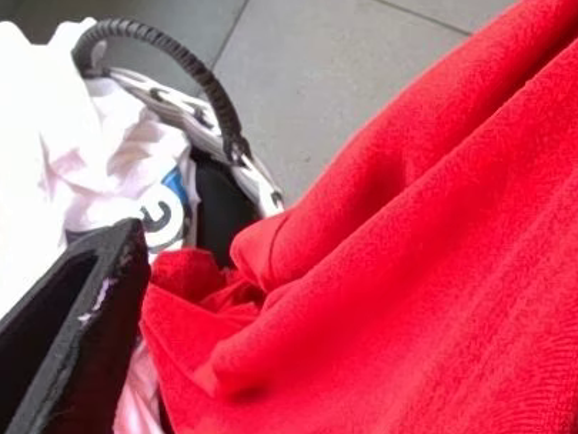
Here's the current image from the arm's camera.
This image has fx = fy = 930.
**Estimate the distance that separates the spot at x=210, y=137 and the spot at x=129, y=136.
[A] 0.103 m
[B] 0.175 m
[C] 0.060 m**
[C] 0.060 m

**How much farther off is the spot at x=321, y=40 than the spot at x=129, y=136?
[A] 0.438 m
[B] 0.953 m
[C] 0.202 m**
[A] 0.438 m

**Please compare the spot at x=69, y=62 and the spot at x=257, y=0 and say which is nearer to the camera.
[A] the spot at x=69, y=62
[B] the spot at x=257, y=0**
[A] the spot at x=69, y=62

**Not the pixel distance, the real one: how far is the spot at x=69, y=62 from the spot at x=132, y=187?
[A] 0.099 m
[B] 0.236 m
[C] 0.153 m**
[A] 0.099 m

